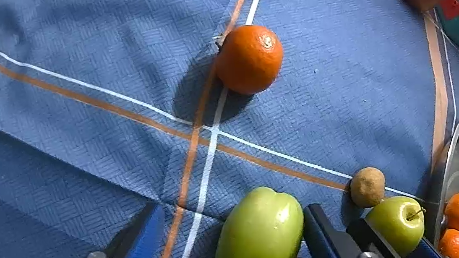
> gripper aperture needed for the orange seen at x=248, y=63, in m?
Maybe 0.030 metres.
